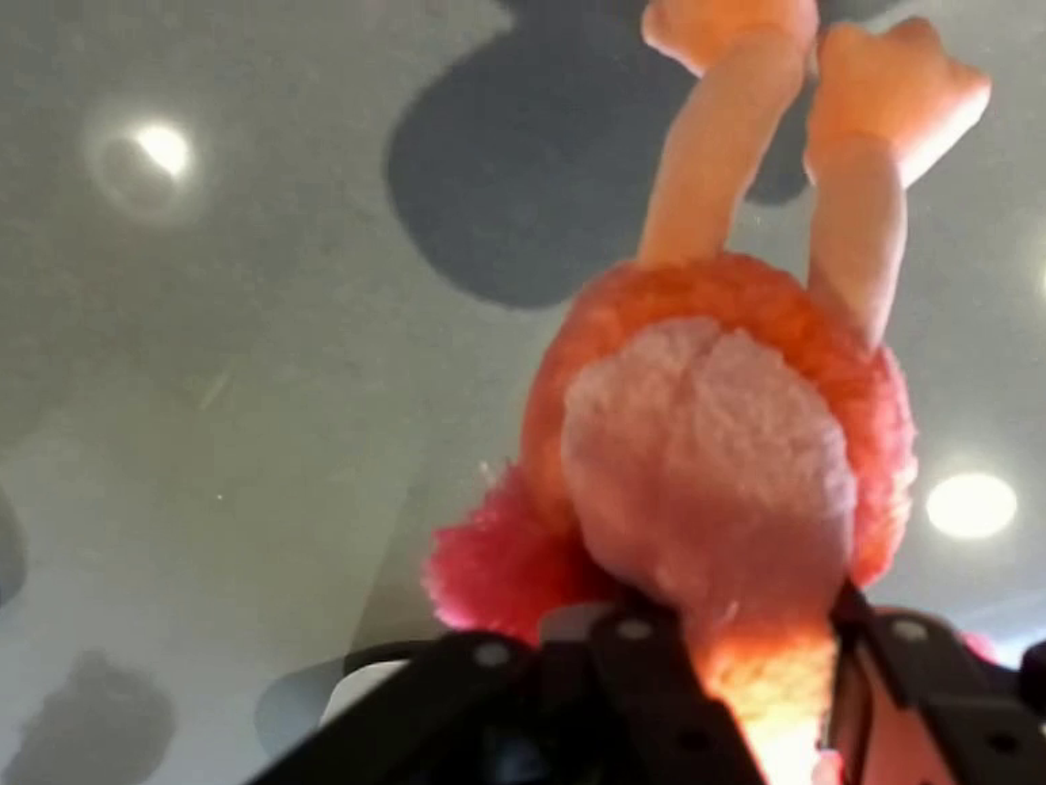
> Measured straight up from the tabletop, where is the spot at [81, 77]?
0.000 m
